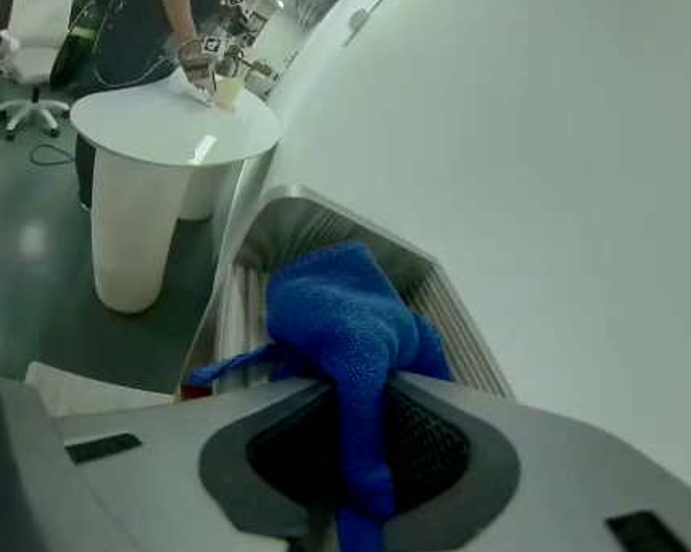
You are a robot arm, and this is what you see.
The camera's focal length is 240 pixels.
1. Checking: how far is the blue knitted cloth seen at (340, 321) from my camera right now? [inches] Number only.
4.1
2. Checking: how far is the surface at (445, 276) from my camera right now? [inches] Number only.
6.4
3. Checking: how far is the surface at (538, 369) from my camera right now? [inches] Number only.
4.3
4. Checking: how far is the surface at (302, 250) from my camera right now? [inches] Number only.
5.2
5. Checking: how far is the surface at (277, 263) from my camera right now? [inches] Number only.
5.3
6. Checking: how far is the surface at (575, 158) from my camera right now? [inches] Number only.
4.4
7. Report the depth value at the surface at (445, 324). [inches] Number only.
5.8
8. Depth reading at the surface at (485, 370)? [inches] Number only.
4.8
